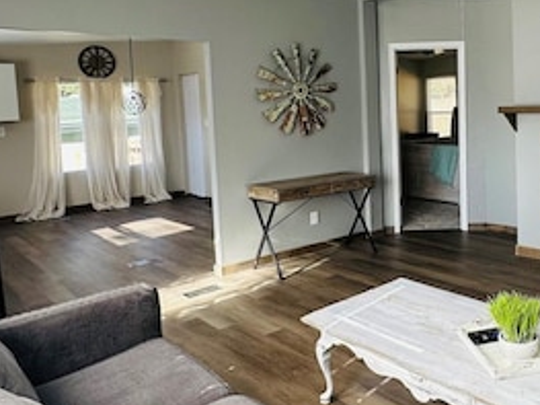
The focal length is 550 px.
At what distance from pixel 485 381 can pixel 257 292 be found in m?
2.66

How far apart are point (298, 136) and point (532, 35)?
2332 millimetres

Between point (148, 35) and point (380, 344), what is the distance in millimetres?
3307

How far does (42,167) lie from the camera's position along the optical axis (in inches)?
320

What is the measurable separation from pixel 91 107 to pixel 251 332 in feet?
18.0

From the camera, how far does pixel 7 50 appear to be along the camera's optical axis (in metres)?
7.78

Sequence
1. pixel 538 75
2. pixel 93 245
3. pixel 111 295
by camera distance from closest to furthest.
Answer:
pixel 111 295 < pixel 538 75 < pixel 93 245

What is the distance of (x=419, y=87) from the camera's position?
7.17 meters

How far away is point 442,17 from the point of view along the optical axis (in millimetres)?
5177

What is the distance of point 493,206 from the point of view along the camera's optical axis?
17.7ft

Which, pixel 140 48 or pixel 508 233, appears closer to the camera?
pixel 508 233

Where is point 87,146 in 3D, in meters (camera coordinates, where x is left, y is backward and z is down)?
(2.34, -8.29, -0.82)

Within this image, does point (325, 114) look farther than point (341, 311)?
Yes

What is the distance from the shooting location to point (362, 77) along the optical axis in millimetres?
5443

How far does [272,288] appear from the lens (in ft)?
14.8

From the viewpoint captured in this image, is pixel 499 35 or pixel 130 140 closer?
pixel 499 35

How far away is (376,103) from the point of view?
5.52 meters

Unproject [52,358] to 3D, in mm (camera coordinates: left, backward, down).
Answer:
(765, -2430, 566)

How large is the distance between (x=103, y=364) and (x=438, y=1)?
4439 millimetres

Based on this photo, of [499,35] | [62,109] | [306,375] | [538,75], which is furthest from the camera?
[62,109]

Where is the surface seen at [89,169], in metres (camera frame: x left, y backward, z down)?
(2.33, -8.40, -0.51)

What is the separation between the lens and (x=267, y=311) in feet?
13.3

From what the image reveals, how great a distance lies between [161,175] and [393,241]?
172 inches
